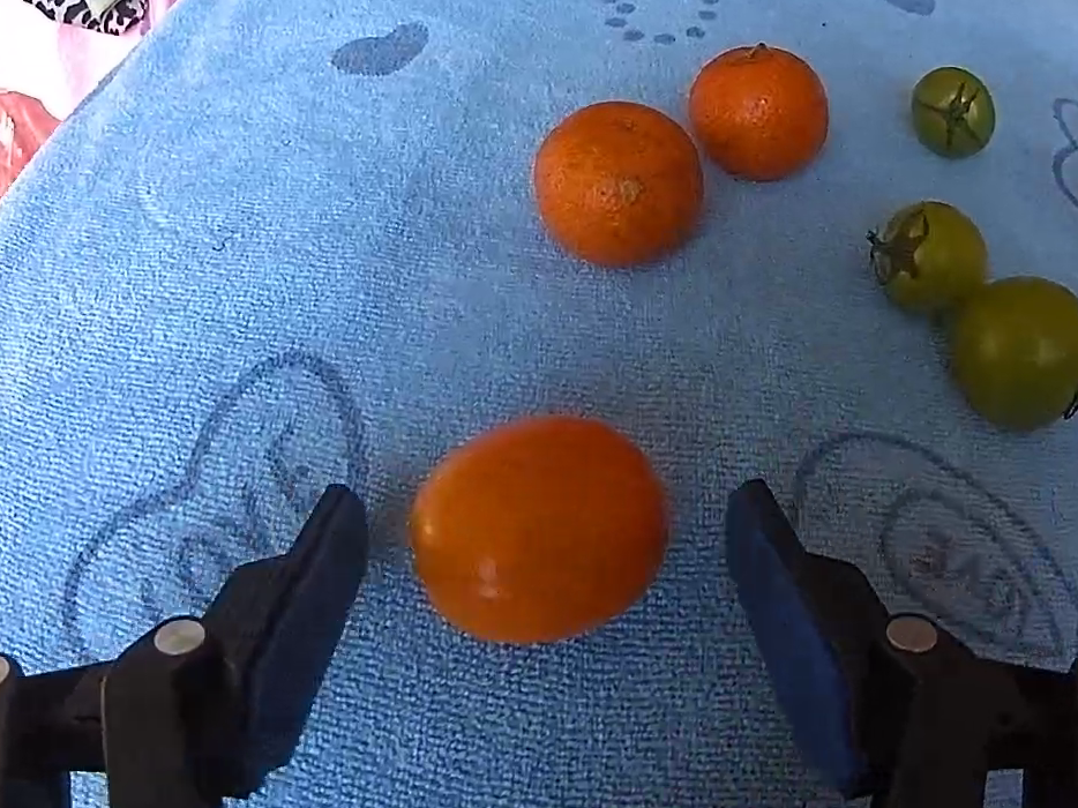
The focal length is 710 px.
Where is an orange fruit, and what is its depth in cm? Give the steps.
Location: (543, 521)
Edge pixels: (424, 588), (653, 473)
Size in pixels = sqrt((653 - 424)^2 + (588 - 473)^2) = 256 px
Physical size ≈ 3.9 cm
Distance from the camera = focal length * physical size / size in pixels = 710 * 3.9 / 256 = 10.8 cm
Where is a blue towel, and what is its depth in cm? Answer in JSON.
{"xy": [274, 271], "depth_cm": 16.5}
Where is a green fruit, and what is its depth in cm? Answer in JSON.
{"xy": [953, 110], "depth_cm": 18.7}
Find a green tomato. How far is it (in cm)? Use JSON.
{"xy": [1024, 344], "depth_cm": 12.6}
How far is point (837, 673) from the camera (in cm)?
6.8
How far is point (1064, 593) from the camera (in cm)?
11.5
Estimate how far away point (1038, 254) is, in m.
0.175
